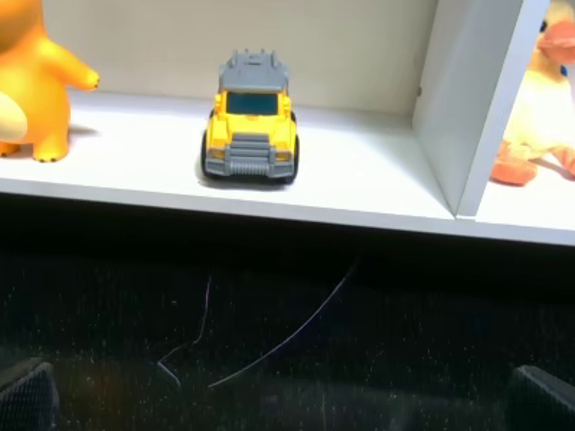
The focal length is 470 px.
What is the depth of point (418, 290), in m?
0.38
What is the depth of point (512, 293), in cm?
37.8
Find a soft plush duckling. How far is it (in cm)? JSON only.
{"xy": [541, 126], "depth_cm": 33.2}
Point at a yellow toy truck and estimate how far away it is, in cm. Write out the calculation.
Position in the image: (250, 136)
Opposite edges: (211, 112), (294, 118)
Size in the image = sqrt((294 - 211)^2 + (118 - 112)^2) = 83 px
True size ≈ 5.3 cm
Depth = focal length * true size / size in the image = 470 * 5.3 / 83 = 30.0 cm
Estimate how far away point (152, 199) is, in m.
0.31
